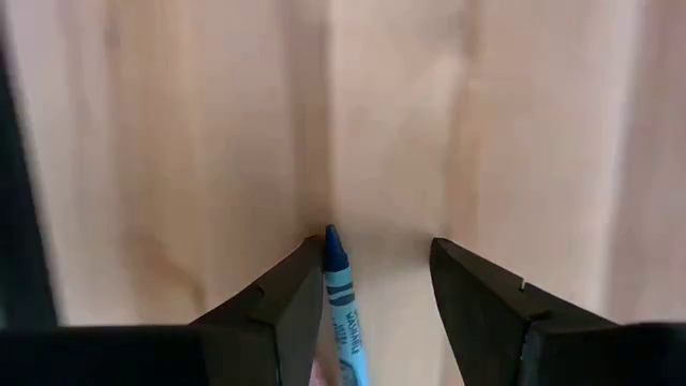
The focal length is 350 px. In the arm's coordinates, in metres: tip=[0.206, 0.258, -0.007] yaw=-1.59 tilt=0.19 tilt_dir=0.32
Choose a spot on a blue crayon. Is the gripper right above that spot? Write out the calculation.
Blue crayon: pixel (338, 292)
Going straight down, the gripper lands at: (383, 249)
Gap right in the picture ≈ -0.014 m
Gap up in the picture ≈ -0.011 m
Picture right, in the arm's axes = (cos(yaw), sin(yaw)) = (cos(-1.59), sin(-1.59)) = (-0.019, -1.000)
Picture up, in the arm's axes = (-sin(yaw), cos(yaw)) = (1.000, -0.019)
Move = gap right · picture right + gap up · picture up = -0.014 · (-0.019, -1.000) + (-0.011) · (1.000, -0.019) = (-0.011, 0.014) m
Goal = tip + move = (0.206, 0.258) + (-0.011, 0.014) = (0.195, 0.272) m
Length of the move = √((-0.011)² + 0.014²) = 0.018 m
Lined up (within 0.02 m)? 0.018 < 0.02, so yes
